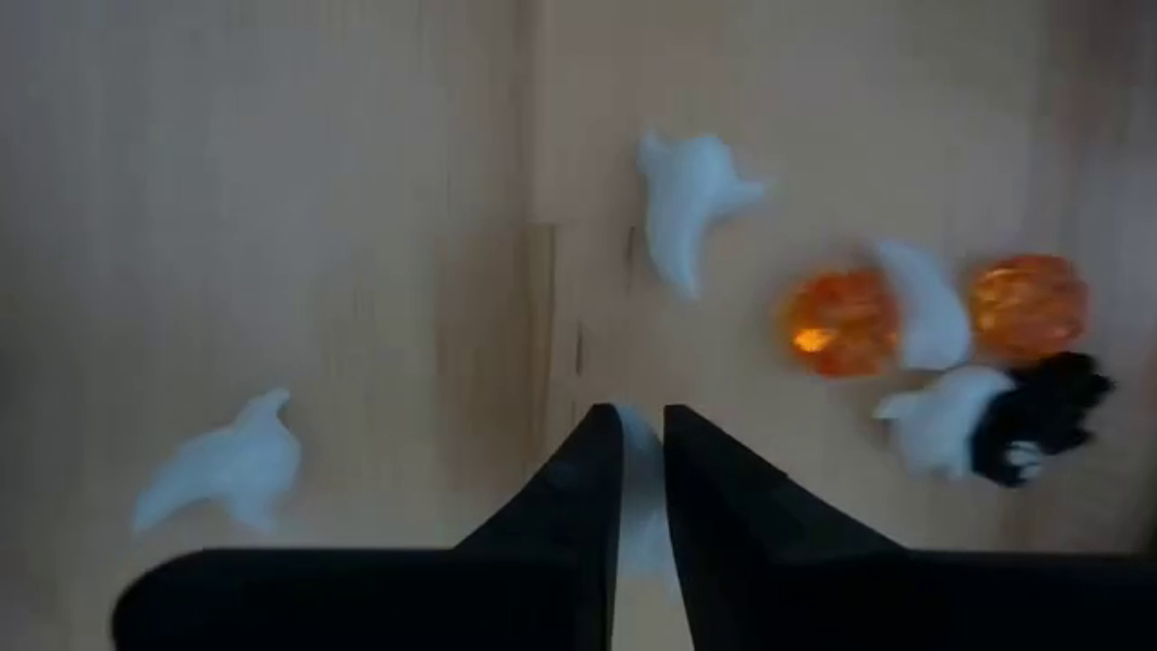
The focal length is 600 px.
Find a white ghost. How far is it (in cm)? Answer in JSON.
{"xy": [700, 192], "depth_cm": 11.2}
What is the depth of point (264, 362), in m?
0.112
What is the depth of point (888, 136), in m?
0.126
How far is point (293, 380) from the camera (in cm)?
11.3
